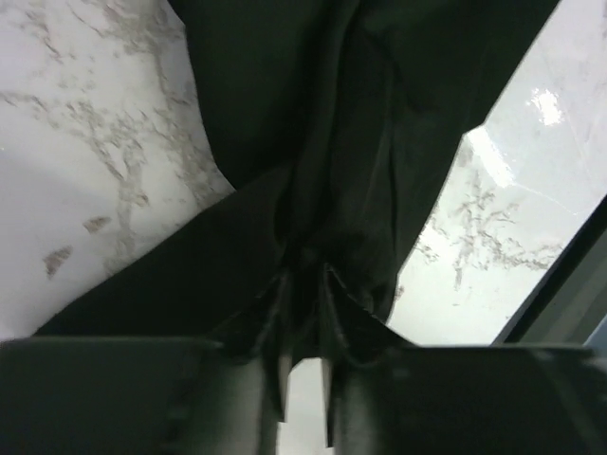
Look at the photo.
Question: The black cloth seen at 313,143, left or right of the fingertips, and how much (cm)? Answer in JSON. Count right as positive.
Answer: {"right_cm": 0.4}

Question: Moving forward 10 cm along where it's aimed, does the hand stay short of the black cloth seen at 313,143? Answer in JSON.
Answer: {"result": false}

